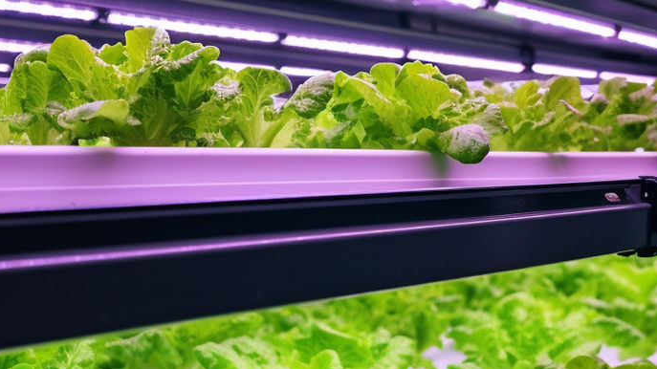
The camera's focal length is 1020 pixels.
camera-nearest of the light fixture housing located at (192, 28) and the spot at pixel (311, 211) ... The spot at pixel (311, 211)
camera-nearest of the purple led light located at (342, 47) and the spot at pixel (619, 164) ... The spot at pixel (619, 164)
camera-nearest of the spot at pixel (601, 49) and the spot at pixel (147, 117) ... The spot at pixel (147, 117)
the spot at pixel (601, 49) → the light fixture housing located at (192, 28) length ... 1.47 m
